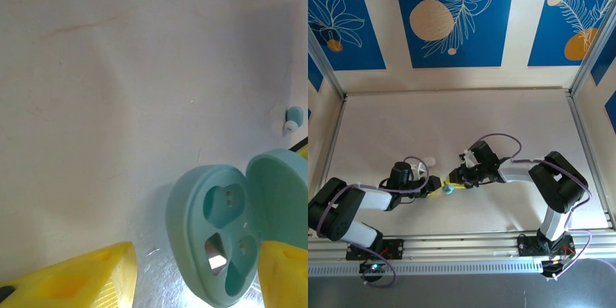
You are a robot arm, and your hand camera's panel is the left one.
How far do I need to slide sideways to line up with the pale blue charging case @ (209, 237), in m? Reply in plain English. Best guess: 0.005 meters right.
